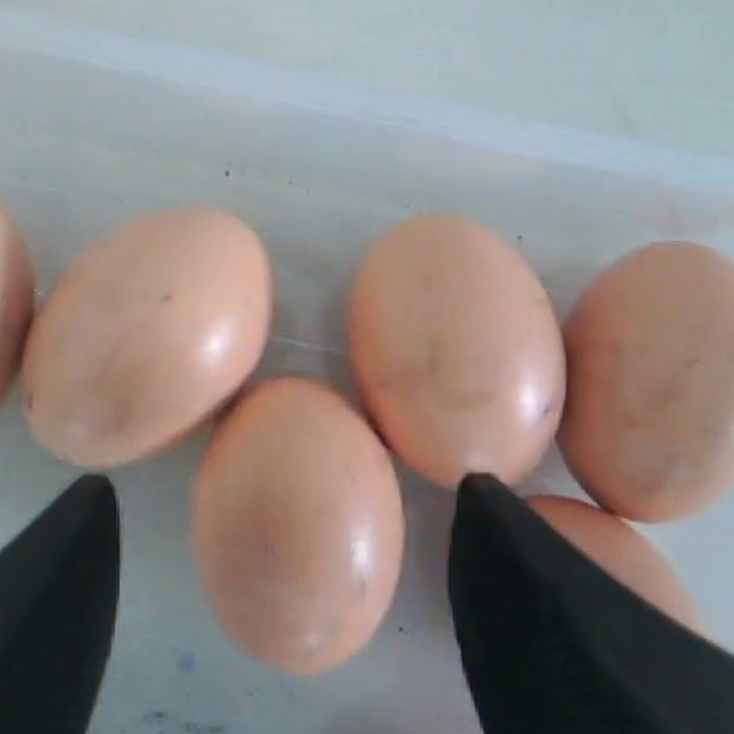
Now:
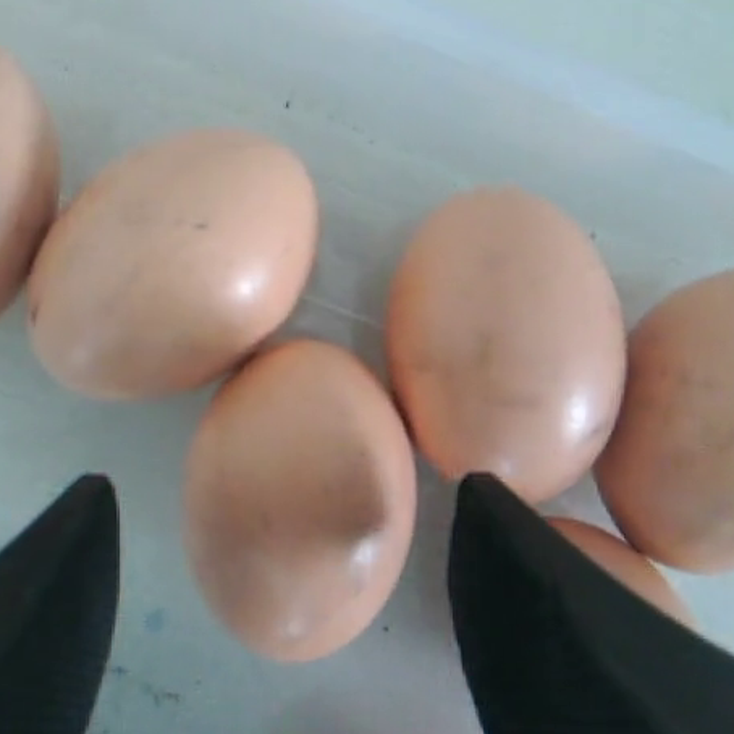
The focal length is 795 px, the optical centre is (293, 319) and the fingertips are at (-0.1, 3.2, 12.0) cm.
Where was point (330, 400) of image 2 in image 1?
[310, 428]
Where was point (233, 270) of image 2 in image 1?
[203, 330]
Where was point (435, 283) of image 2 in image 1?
[382, 308]
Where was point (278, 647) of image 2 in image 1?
[302, 663]
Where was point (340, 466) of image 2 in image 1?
[328, 487]
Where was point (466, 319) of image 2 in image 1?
[416, 335]
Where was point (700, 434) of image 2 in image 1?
[640, 396]
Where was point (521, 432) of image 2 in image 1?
[482, 425]
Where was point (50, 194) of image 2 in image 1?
[28, 294]
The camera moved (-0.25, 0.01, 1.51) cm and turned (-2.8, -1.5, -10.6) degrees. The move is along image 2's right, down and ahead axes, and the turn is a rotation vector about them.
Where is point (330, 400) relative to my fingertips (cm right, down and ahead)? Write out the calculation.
Match in image 1: (310, 428)
Lens distortion: small
Without the rotation = (310, 428) rotated by (2.8, 1.5, 10.6) degrees = (314, 392)
Parallax in x = 314 - 330 = -16 px
Pixels from centre = 314 - 293 = 21 px
Depth = (focal length · move right - pixels from centre · move ahead) / parallax = (795 · (-0.25) - 21 · 1.51) / (-16) = (-198.75 - 31.71) / (-16) = -230.46 / (-16) = 14.4 cm
Right of the camera = (x - centre x) · depth / focal length = (330 - 293) · 14.4 / 795 = 0.7 cm
Down from the camera = (y - centre y) · depth / focal length = (400 - 319) · 14.4 / 795 = 1.5 cm
Offset = (right, down, depth) - fingertips = (0.7, 1.5, 14.4) - (-0.1, 3.2, 12.0) = (0.8, -1.7, 2.4) cm
Would closing now pinch that exact spot? no
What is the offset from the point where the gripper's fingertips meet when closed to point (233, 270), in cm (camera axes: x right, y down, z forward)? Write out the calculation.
Match in image 1: (203, 330)
Lens distortion: small
Without the rotation = (203, 330) rotated by (2.8, 1.5, 10.6) degrees = (227, 277)
Parallax in y = 277 - 270 = 7 px, too small to triangulate
Estimated depth ≈ 13.1 cm
Right of the camera = (x - centre x) · depth / focal length = (233 - 293) · 13.1 / 795 = -1.0 cm
Down from the camera = (y - centre y) · depth / focal length = (270 - 319) · 13.1 / 795 = -0.8 cm
Offset = (right, down, depth) - fingertips = (-1.0, -0.8, 13.1) - (-0.1, 3.2, 12.0) = (-0.9, -4.0, 1.1) cm
Would closing now pinch that exact spot? no
